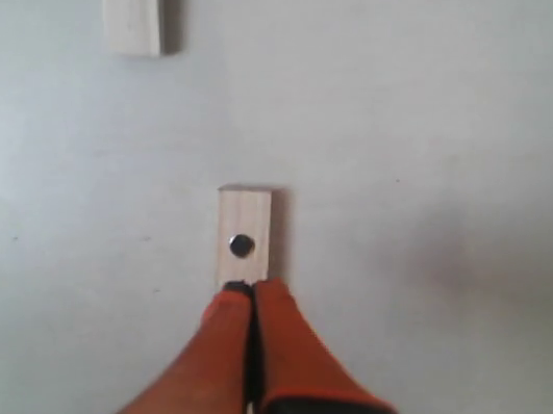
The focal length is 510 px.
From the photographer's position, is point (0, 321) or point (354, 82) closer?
point (354, 82)

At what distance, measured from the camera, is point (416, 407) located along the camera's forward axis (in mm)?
178

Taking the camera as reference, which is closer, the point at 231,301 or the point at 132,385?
the point at 231,301

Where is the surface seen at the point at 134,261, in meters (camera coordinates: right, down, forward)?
(-0.048, 0.019, 0.175)

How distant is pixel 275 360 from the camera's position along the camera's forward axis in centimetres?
8.4

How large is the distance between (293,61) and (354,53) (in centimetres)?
1.8

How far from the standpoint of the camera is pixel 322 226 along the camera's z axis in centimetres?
16.6

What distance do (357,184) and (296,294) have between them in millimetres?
42

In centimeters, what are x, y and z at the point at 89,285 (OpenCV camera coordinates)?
(-6.5, 2.7, 17.9)

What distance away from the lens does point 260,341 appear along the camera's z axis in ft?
0.32

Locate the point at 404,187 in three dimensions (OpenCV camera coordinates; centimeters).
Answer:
(4.0, -0.6, 16.1)

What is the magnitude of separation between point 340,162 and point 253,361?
0.250 feet

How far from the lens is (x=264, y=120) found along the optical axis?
0.523 feet

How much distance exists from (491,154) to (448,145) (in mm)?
13

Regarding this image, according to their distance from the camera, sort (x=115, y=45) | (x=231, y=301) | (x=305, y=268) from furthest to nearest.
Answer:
1. (x=305, y=268)
2. (x=115, y=45)
3. (x=231, y=301)

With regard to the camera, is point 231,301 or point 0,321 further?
point 0,321

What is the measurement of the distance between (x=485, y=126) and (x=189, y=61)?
9.1 centimetres

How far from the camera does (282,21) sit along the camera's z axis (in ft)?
0.50

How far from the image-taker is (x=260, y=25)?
15.2 cm

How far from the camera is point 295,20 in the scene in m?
0.15

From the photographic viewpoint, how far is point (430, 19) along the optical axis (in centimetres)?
14.8

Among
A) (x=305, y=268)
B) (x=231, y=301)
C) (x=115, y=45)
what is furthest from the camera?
(x=305, y=268)

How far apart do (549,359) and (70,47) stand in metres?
0.18
